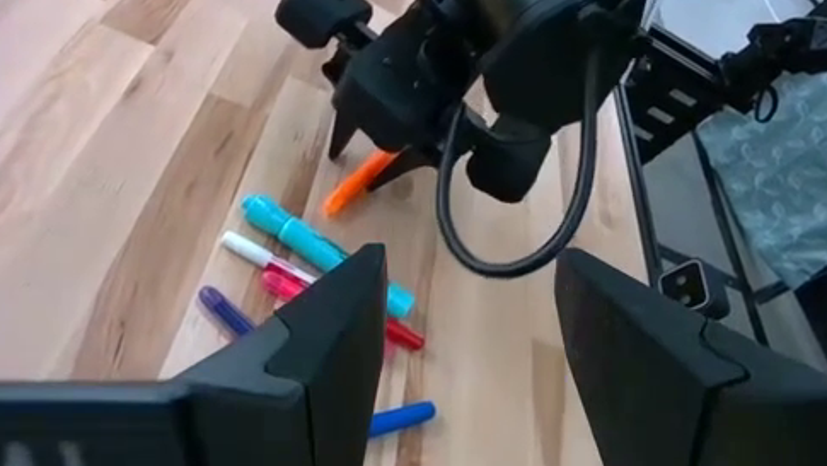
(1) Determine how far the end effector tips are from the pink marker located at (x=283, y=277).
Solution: 9 in
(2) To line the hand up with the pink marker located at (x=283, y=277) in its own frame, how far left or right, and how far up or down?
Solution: 4 in left; 4 in down
